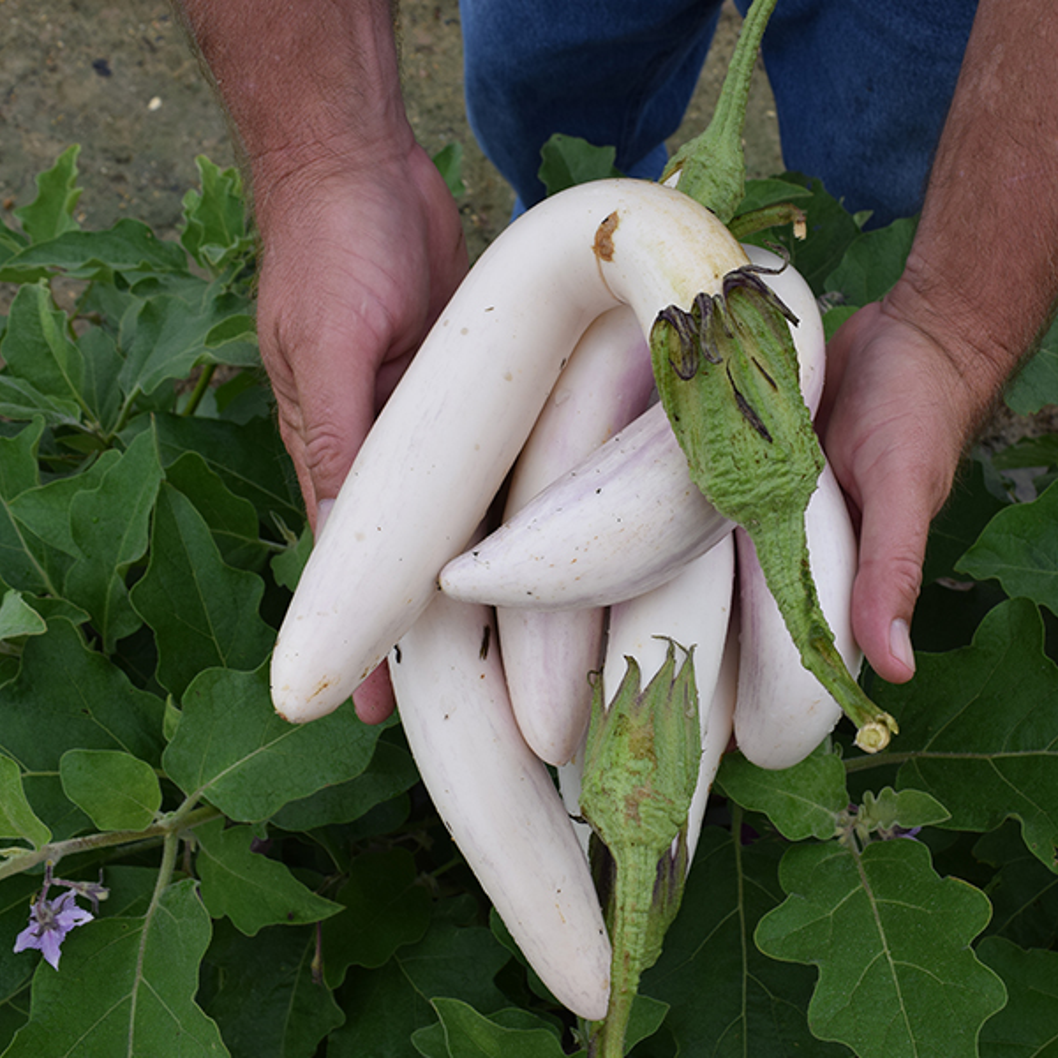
Give the depth of the green calyx at <759, 455> relative to the camera.
a: 340 millimeters
b: 571 millimeters
b: 571 millimeters
Estimate the true distance between point <478, 392> and the elongated white eggplant at <478, 413>. Measure in mm.
8 millimeters
Given point <759, 727> and point <729, 431>, return the one farther from the camera.
a: point <729, 431>
b: point <759, 727>
b: point <759, 727>
